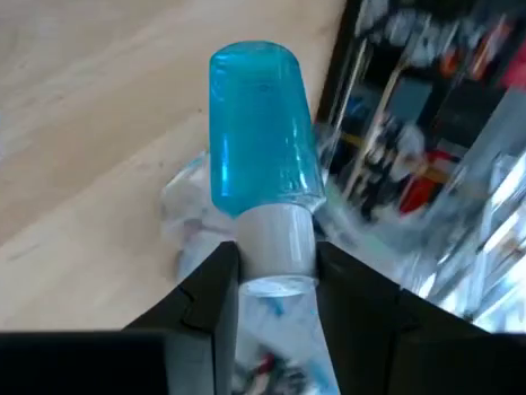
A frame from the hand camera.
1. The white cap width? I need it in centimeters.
Around 2.0 cm
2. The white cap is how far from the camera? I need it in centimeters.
Around 9.9 cm
